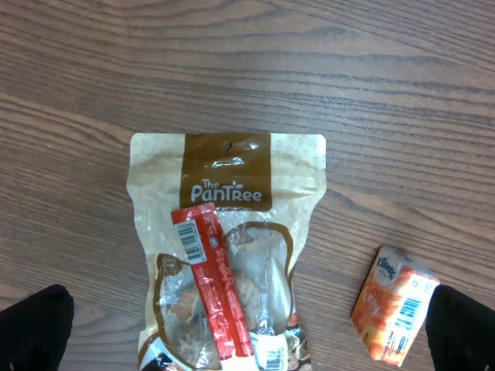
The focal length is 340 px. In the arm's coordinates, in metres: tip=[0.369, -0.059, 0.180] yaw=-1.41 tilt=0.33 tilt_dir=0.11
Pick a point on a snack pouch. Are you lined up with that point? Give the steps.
Snack pouch: at (256, 173)
Going straight down, the gripper lands at: (239, 203)
Error right in the picture ~ 0.013 m
Error up in the picture ~ 0.021 m
Picture right, in the arm's axes = (cos(yaw), sin(yaw)) = (cos(-1.41), sin(-1.41)) = (0.160, -0.987)
Picture up, in the arm's axes = (-sin(yaw), cos(yaw)) = (0.987, 0.160)
Move = error right * picture right + error up * picture up = 0.013 * (0.160, -0.987) + 0.021 * (0.987, 0.160) = (0.023, -0.009) m
Goal = tip + move = (0.369, -0.059) + (0.023, -0.009) = (0.392, -0.068) m
Length of the move = sqrt(0.023**2 + (-0.009)**2) = 0.025 m
Lined up (within 0.02 m)? 0.025 >= 0.02, so no
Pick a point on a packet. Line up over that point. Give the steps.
Packet: at (389, 314)
Going straight down, the gripper lands at: (239, 203)
Error right in the picture ~ 0.111 m
Error up in the picture ~ -0.078 m
Picture right, in the arm's axes = (cos(yaw), sin(yaw)) = (cos(-1.41), sin(-1.41)) = (0.160, -0.987)
Picture up, in the arm's axes = (-sin(yaw), cos(yaw)) = (0.987, 0.160)
Move = error right * picture right + error up * picture up = 0.111 * (0.160, -0.987) + (-0.078) * (0.987, 0.160) = (-0.059, -0.122) m
Goal = tip + move = (0.369, -0.059) + (-0.059, -0.122) = (0.310, -0.181) m
Length of the move = sqrt((-0.059)**2 + (-0.122)**2) = 0.136 m
Lined up before moving (within 0.02 m)? 0.136 >= 0.02, so no
